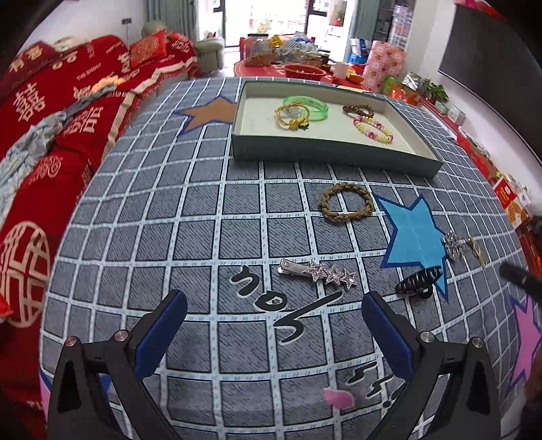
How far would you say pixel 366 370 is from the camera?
11.6 centimetres

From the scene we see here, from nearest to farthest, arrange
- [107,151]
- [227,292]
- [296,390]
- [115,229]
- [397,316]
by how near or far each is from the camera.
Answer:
[397,316] → [296,390] → [227,292] → [115,229] → [107,151]

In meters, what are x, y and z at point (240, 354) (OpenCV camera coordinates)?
(-0.022, 0.082, 0.122)

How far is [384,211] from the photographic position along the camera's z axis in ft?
0.65

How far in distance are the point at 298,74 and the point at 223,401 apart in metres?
0.90

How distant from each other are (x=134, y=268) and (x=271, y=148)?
6.96 inches

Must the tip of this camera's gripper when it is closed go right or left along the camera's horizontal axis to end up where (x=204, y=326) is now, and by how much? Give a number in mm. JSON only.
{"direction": "left", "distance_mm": 48}

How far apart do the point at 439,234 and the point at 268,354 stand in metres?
0.22

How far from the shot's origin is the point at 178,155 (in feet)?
0.74

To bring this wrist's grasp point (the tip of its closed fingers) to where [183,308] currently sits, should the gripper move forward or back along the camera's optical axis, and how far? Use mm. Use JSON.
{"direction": "back", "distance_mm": 28}

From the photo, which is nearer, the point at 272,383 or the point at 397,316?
the point at 397,316

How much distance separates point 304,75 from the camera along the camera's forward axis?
0.63 m

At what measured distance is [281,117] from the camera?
28.3 centimetres

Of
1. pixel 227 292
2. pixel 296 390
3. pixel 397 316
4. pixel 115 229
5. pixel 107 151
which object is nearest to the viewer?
pixel 397 316

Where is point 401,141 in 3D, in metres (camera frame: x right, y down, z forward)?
(0.224, -0.158, 0.291)

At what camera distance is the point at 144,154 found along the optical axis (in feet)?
0.76

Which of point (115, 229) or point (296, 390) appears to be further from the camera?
point (115, 229)

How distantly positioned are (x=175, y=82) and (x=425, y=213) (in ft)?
6.38

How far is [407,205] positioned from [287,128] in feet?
0.61

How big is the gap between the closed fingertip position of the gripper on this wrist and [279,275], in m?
0.03

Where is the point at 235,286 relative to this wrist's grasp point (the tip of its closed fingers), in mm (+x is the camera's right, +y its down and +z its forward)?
(-28, 5, 18)

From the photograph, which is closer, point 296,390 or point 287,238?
point 296,390

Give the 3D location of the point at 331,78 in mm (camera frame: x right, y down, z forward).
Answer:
(300, -792, 839)

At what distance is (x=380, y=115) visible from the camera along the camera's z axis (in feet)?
1.12

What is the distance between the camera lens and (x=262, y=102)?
0.32 metres

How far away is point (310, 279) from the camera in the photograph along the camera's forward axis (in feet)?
0.51

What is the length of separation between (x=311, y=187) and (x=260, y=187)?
51 mm
